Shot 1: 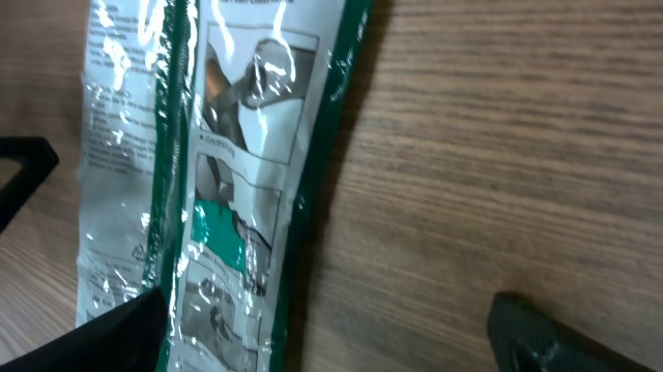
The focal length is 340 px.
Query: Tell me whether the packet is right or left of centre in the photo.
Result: Left
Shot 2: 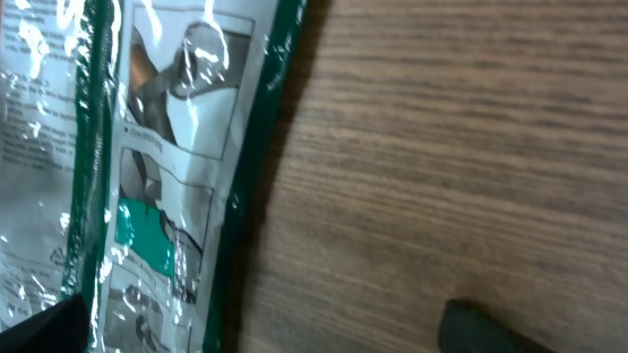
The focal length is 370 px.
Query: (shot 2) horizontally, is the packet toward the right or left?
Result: Left
